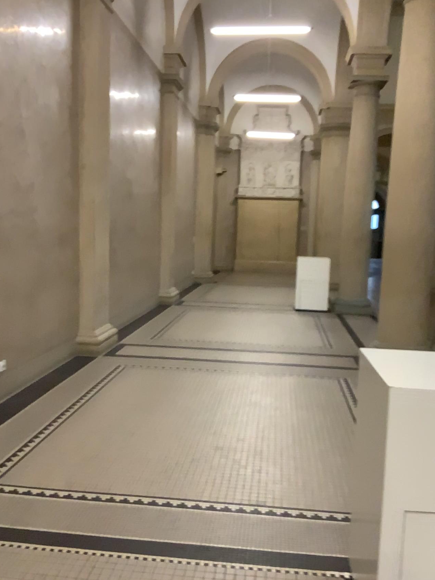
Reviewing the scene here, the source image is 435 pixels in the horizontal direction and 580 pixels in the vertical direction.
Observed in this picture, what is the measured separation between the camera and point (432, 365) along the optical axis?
2.04 meters

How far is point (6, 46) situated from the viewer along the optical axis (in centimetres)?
439

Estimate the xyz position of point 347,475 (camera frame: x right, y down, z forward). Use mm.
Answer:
(727, 1032, 3039)

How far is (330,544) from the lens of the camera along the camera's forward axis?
257 centimetres

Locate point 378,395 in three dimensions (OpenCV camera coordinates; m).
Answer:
(0.57, 0.38, 1.93)

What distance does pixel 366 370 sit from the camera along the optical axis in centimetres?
212

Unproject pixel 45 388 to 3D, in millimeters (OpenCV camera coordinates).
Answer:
(-1516, 865, 4861)

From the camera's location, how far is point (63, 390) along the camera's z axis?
4.81 meters

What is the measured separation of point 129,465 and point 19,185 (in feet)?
8.54

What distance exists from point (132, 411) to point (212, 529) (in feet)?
5.94

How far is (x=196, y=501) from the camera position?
2980 mm

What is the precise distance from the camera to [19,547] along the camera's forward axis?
253 cm

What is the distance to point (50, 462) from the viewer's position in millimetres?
3431

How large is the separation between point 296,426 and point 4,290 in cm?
262

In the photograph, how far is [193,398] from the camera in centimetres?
476

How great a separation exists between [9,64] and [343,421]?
3.86 meters
